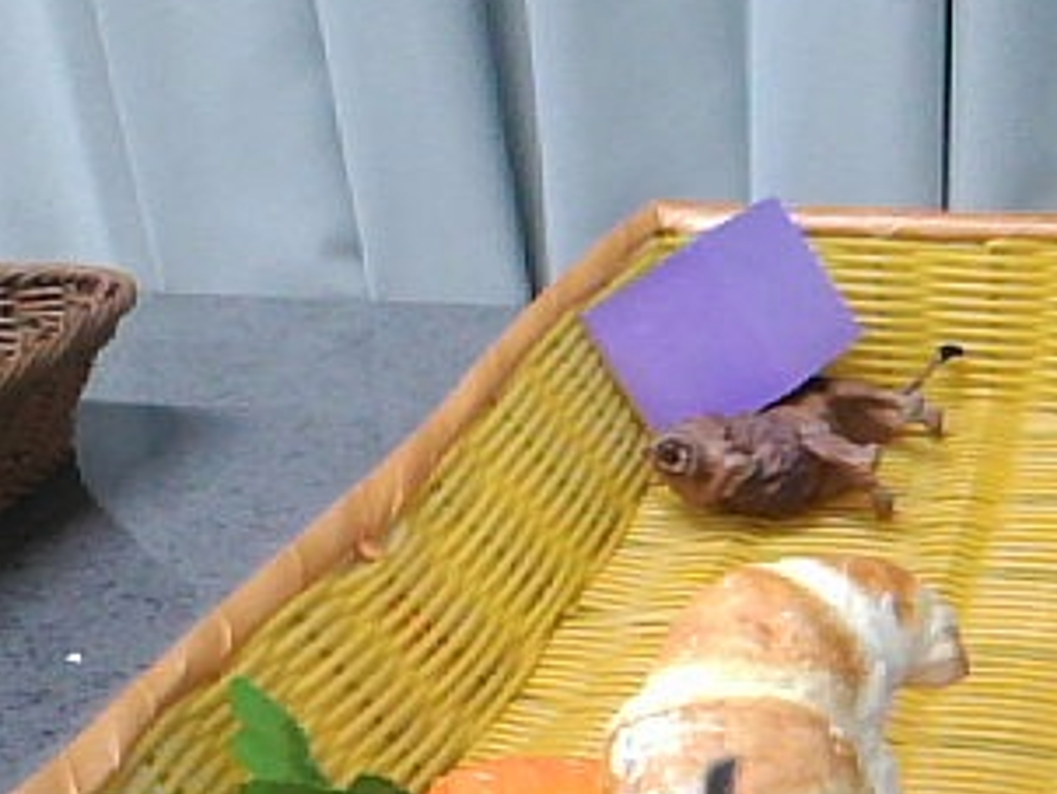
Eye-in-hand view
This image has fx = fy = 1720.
If the gripper fingers can only open to 40 mm, is the purple block located at (743, 316) too wide to fit between them?
yes
Hey, the place where the brown toy animal located at (775, 463) is: how would the purple block located at (743, 316) have to move to get there, in the camera's left/right, up/down and forward/back?
right: 9 mm / down: 49 mm / back: 24 mm
